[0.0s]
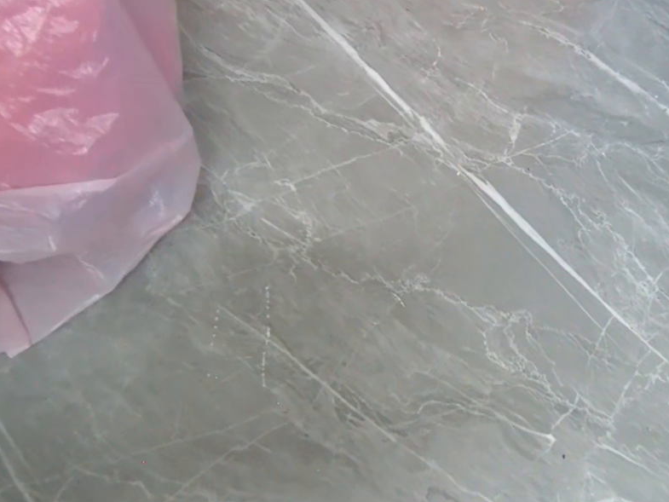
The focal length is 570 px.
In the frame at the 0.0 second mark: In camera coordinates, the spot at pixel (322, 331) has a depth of twenty-six centimetres.
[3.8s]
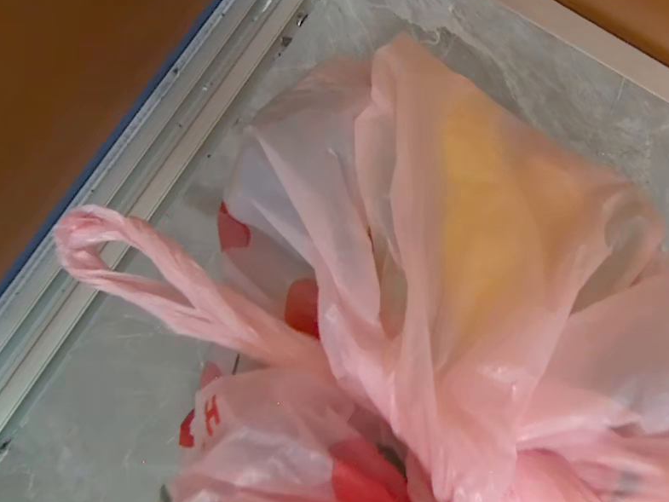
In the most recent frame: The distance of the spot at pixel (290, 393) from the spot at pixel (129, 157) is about nineteen centimetres.
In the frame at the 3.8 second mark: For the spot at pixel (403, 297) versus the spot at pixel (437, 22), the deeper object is the spot at pixel (437, 22).
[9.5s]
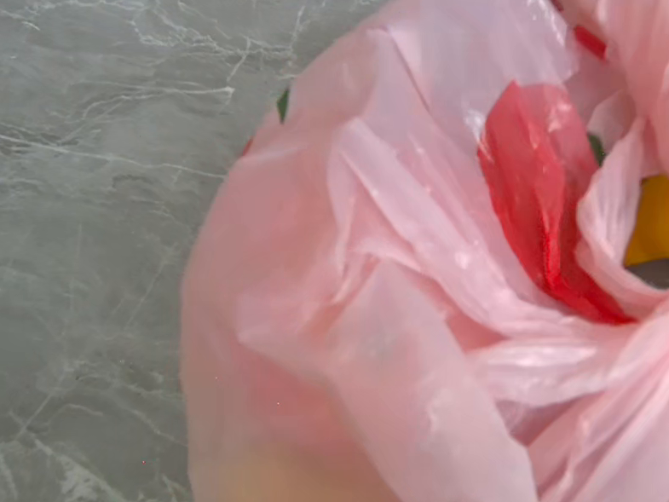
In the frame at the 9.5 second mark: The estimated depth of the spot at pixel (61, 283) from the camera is twenty-six centimetres.
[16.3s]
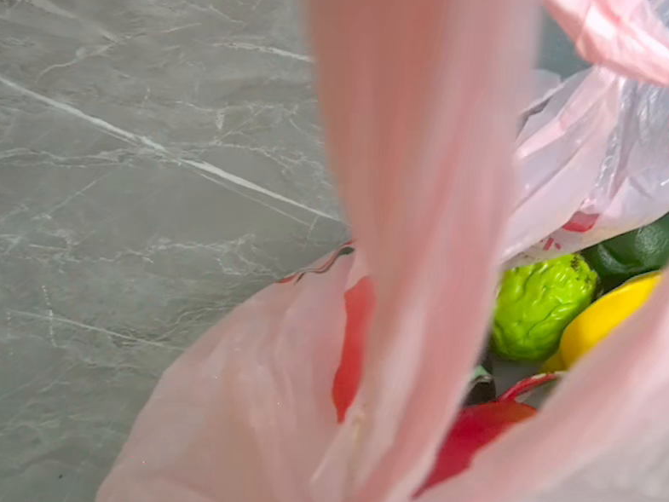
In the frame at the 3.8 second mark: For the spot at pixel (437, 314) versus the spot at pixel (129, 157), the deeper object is the spot at pixel (129, 157).
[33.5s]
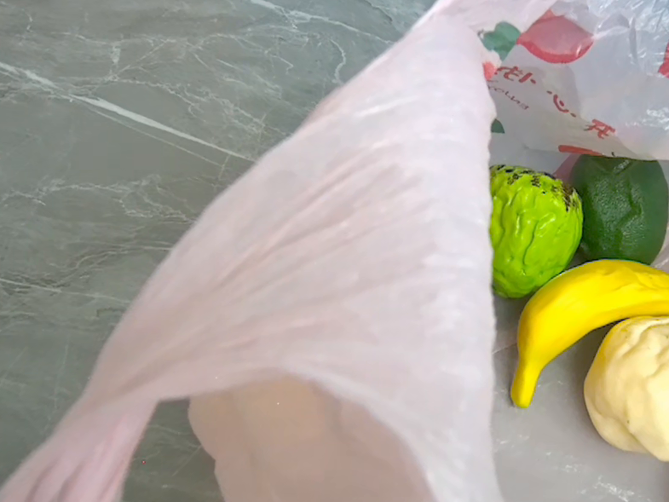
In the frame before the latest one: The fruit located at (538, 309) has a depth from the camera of thirty centimetres.
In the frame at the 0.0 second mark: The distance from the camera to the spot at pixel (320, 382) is twenty-five centimetres.
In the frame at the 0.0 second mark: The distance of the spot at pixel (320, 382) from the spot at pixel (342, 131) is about twelve centimetres.
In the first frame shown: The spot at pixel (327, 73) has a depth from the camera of thirty-one centimetres.
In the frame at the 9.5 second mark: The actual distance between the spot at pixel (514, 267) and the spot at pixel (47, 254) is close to twenty-one centimetres.
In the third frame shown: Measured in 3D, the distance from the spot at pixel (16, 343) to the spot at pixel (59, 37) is twelve centimetres.
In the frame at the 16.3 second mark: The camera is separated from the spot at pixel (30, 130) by forty-seven centimetres.
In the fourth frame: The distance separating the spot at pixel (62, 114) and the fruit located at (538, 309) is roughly thirty-six centimetres.
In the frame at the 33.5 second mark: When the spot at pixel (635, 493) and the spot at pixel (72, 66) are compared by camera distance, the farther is the spot at pixel (72, 66).
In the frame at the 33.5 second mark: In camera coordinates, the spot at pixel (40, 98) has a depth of forty-three centimetres.
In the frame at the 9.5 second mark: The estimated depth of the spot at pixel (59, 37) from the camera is twenty-nine centimetres.
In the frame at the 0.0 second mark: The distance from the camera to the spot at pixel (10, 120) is twenty-one centimetres.
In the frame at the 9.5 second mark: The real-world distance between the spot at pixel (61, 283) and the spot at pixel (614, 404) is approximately twenty-three centimetres.
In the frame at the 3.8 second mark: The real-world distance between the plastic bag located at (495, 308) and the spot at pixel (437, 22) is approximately twenty centimetres.
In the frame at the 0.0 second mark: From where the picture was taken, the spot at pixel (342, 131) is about thirty centimetres away.
